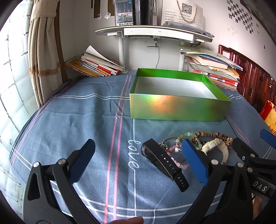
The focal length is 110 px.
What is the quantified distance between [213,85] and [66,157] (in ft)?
1.55

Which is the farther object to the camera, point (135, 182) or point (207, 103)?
point (207, 103)

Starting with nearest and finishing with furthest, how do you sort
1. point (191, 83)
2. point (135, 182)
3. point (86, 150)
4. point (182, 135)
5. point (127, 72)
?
point (86, 150), point (135, 182), point (182, 135), point (191, 83), point (127, 72)

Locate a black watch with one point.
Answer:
(164,162)

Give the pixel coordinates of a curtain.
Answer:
[43,51]

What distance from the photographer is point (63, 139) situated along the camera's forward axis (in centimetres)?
20.9

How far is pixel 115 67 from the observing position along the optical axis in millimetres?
496

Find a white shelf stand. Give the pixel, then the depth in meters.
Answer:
[152, 33], 0.282 meters

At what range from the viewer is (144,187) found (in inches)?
5.43

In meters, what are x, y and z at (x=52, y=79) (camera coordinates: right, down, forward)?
(-0.392, -0.138, 0.354)

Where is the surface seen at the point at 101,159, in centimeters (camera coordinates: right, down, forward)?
(-6.9, 9.4, 17.7)

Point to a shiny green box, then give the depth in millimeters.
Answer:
[179, 107], 232 millimeters

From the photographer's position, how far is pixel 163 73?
382 mm

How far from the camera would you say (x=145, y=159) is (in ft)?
0.60

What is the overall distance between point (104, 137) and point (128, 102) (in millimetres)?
143

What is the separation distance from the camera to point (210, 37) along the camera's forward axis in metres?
0.28

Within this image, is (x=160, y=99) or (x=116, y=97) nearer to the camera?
(x=160, y=99)

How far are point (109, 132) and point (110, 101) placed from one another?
0.13 metres

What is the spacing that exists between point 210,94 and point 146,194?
1.192 ft

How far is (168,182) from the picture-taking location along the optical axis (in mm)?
142

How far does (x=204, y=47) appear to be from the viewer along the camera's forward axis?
52.3 cm

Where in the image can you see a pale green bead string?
[186, 136]
